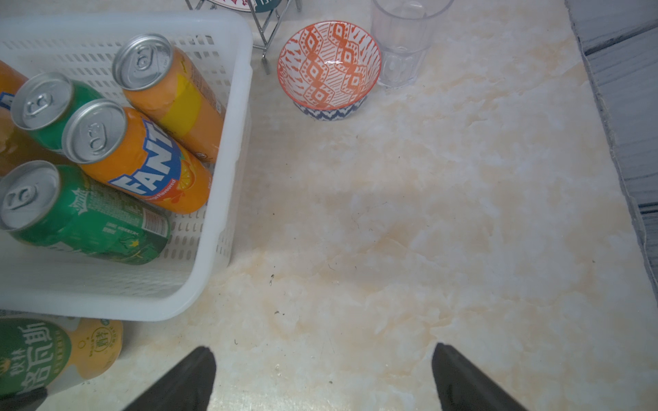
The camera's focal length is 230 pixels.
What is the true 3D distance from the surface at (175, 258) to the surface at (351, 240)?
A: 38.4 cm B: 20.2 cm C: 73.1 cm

B

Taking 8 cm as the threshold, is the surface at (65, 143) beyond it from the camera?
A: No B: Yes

B

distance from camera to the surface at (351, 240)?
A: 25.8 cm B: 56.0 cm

A

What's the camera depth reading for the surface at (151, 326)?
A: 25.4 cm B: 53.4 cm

A

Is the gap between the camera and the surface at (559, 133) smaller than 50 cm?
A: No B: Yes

B

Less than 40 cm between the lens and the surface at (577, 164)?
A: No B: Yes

B

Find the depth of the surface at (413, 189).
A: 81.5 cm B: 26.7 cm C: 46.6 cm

B

